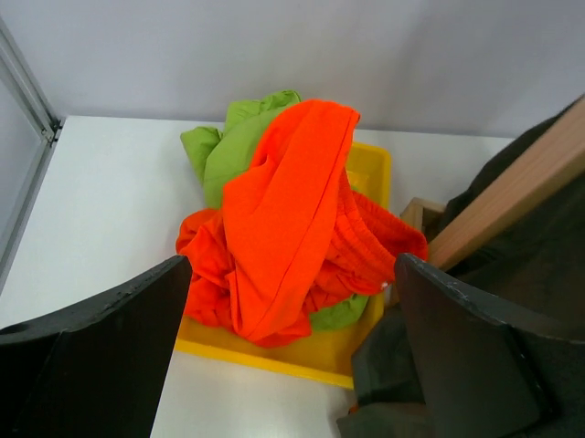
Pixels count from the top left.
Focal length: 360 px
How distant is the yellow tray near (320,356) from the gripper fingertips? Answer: 34.5 centimetres.
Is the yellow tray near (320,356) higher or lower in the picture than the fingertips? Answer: Lower.
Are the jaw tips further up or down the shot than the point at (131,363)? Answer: Up.
